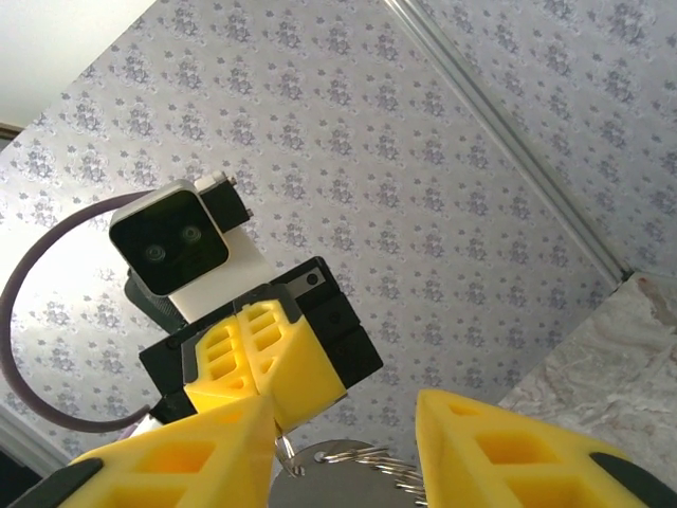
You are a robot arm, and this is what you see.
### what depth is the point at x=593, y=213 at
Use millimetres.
Somewhere near 763 mm.

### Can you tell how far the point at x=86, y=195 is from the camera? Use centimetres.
It's 71 cm away.

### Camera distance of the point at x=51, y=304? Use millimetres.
It's 729 mm away.

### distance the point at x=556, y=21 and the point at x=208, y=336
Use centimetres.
About 56 cm apart.

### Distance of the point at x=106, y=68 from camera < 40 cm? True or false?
false

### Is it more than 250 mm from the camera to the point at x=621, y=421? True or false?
true

